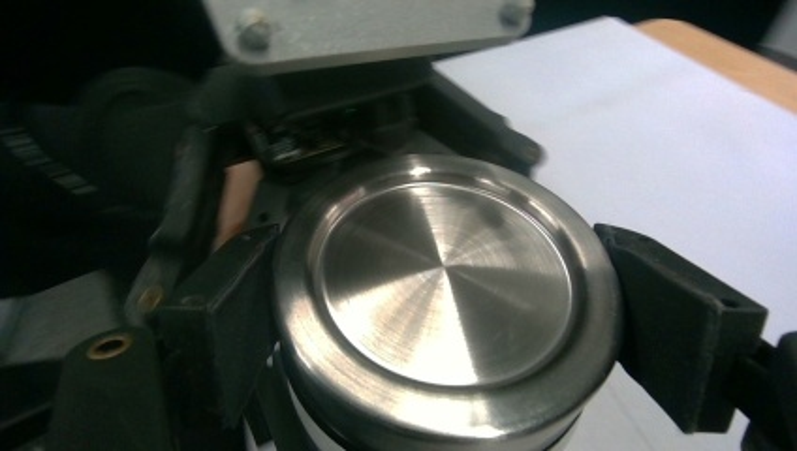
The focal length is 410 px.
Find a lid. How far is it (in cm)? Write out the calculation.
Position in the image: (442, 282)
Opposite edges: (279, 302), (617, 302)
Span in the image = 617 - 279 = 338 px
Real span: about 6.2 cm
Distance from the camera = focal length * real span / span in the image = 410 * 6.2 / 338 = 7.5 cm
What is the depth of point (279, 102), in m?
0.097
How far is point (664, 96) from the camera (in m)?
0.407
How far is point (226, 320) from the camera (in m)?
0.066
